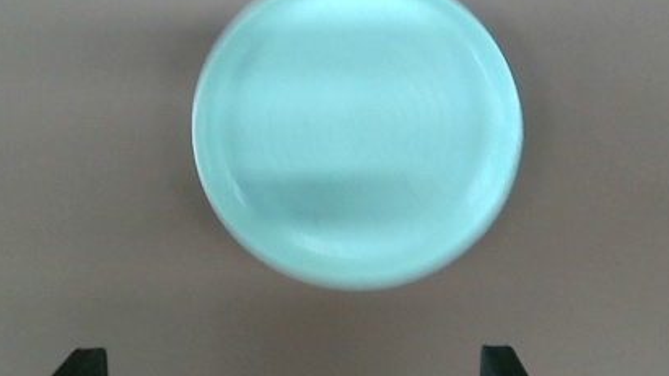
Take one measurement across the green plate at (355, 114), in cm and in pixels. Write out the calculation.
Physical span ≈ 18.7 cm
Edges: (210, 201), (502, 55)
Apparent span = √((502 − 210)² + (201 − 55)²) = 326 px
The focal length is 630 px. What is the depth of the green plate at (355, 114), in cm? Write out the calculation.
Depth = focal length × physical span / apparent span = 630 × 18.7 / 326 = 36.1 cm
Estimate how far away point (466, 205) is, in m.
0.377
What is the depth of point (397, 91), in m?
0.364
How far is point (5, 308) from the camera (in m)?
0.403
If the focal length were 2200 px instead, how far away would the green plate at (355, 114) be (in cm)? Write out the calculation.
Depth = focal length × physical span / apparent span = 2200 × 18.7 / 326 = 126.2 cm
